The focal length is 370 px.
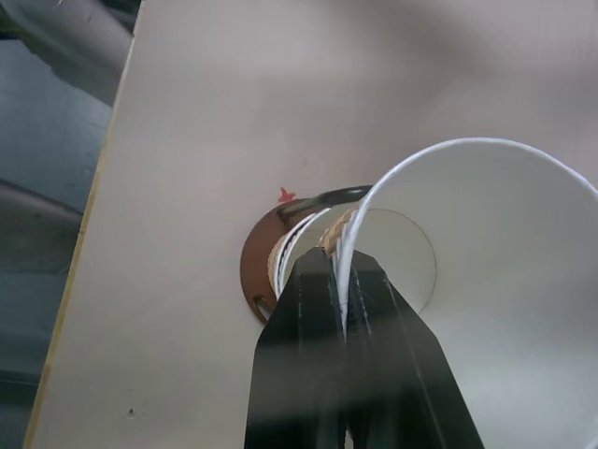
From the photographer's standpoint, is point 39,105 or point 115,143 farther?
point 39,105

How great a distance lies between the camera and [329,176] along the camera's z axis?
0.289 meters

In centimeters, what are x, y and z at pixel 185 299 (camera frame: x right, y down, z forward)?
(-7.7, 5.3, 26.0)

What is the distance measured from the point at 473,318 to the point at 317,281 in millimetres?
85

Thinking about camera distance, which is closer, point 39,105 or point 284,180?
point 284,180

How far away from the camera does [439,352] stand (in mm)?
63

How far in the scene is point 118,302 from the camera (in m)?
0.250

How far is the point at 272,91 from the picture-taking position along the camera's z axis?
0.284 m

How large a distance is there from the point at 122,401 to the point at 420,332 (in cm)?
25.0

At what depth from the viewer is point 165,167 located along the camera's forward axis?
0.863 ft

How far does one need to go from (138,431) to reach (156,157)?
0.189m

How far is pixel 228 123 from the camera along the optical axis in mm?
275

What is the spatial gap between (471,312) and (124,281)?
0.217m

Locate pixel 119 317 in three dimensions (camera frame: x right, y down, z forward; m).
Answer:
(-0.119, 0.063, 0.250)

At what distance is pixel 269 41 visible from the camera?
28.6 cm

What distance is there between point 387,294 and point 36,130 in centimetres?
108.3

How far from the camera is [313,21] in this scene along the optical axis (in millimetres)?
296

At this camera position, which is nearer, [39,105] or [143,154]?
[143,154]

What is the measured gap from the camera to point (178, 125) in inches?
10.52

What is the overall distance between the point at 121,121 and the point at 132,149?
0.022 m

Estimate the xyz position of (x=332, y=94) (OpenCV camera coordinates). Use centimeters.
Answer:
(3.1, -10.4, 29.4)
